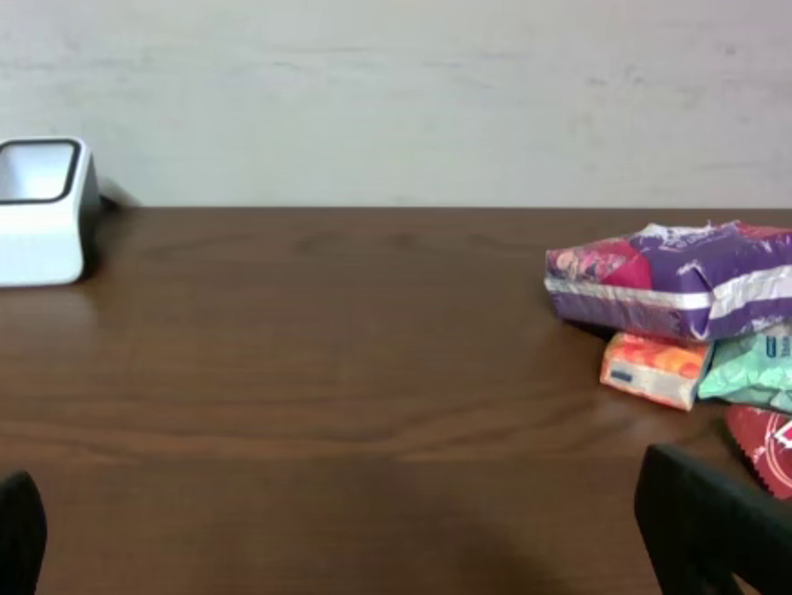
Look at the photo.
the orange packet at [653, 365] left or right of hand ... Right
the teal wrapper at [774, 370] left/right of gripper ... Right
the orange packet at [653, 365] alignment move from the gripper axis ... Right 19.8cm, then down 11.4cm
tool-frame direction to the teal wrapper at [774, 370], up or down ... Down
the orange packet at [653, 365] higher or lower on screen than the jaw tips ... Higher
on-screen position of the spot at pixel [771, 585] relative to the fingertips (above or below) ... Below
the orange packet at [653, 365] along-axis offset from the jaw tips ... 23.6cm
